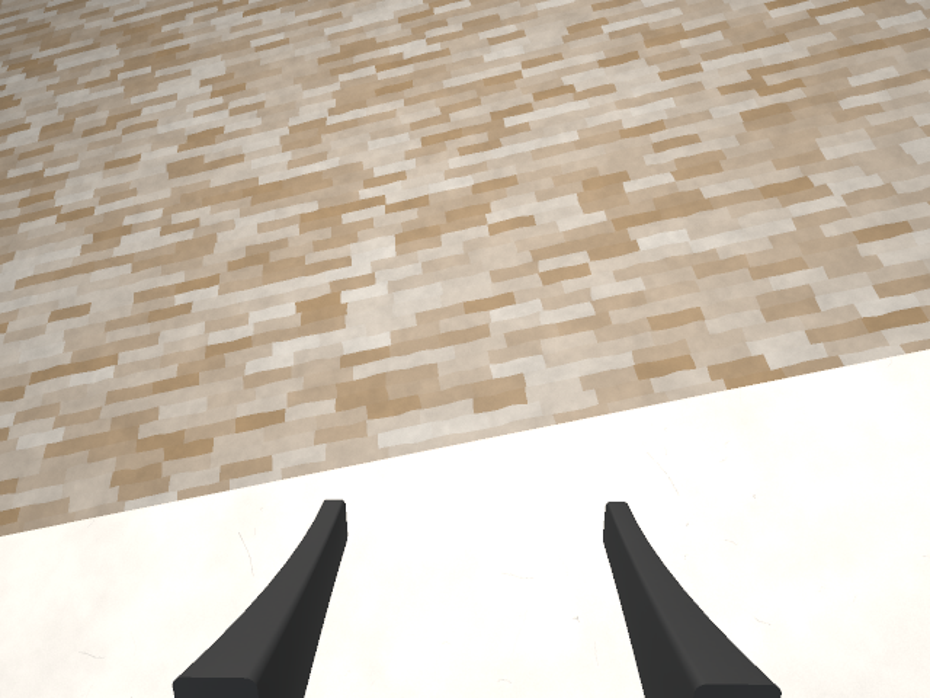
the 3d offset from hand to point (423,559) in hand frame Move 2.9 cm left, 13.4 cm down and 15.9 cm forward.
State the lateral offset of point (869,528) with respect to the gripper tips. Looks like 21.0 cm right.
If the hand keeps moving straight where it points, how far until the fingertips are level with point (586,554)? Looks like 15.1 cm.
In this wrist-cam shot, is point (586,554) right of the fingers? (Y/N) Y
What's the forward offset of point (869,528) from the fingertips along the tool axis? Point (869,528): 14.4 cm.
